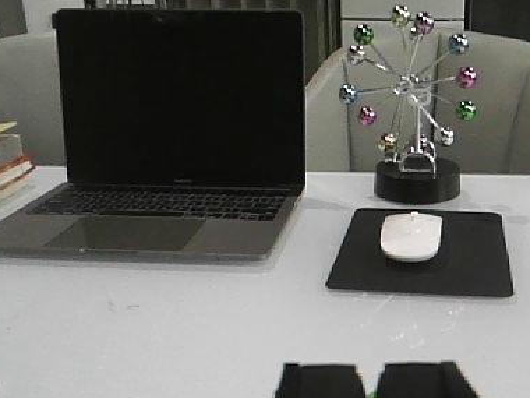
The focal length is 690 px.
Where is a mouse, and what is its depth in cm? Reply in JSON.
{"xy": [412, 236], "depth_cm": 65.4}
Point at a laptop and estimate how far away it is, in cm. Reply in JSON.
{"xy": [155, 141], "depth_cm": 84.1}
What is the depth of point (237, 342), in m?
0.52
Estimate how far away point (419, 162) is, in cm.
81.8
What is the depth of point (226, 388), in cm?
46.7
